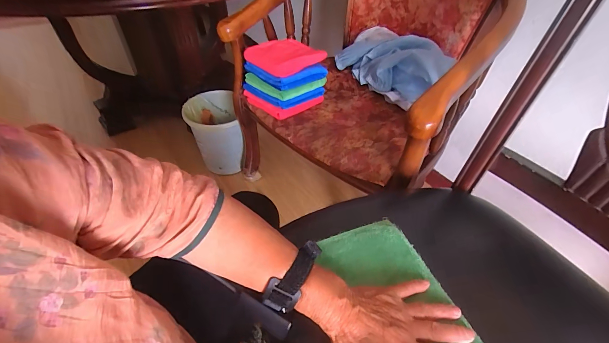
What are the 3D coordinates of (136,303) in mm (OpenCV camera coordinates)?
(-143, 112, 248)

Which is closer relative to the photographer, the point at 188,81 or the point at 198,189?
the point at 198,189

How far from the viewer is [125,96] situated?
5.069ft

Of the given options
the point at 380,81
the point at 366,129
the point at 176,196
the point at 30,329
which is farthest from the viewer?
the point at 380,81

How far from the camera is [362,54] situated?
37.90 inches

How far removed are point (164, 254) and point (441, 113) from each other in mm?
443

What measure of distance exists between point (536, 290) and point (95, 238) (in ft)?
2.21

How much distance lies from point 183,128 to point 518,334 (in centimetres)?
160.4

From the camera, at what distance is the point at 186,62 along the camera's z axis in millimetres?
1426

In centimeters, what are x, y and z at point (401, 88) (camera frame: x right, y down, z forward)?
(28.0, -23.9, 84.0)

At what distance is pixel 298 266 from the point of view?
1.021 ft

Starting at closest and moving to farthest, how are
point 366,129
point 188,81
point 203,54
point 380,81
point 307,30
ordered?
1. point 366,129
2. point 380,81
3. point 307,30
4. point 203,54
5. point 188,81

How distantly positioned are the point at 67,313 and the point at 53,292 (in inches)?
0.70

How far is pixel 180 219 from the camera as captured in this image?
289 millimetres

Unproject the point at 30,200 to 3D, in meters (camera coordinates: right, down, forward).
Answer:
(-0.186, 0.019, 0.198)

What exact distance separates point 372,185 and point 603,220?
0.38m

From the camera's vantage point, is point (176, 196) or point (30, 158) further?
point (176, 196)

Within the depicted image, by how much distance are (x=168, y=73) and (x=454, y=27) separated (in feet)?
4.38

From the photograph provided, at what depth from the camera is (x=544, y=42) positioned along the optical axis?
0.39m

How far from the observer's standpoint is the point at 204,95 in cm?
126.8

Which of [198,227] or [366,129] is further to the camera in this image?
[366,129]

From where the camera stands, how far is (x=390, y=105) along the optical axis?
86.4 centimetres

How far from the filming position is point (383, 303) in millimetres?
336
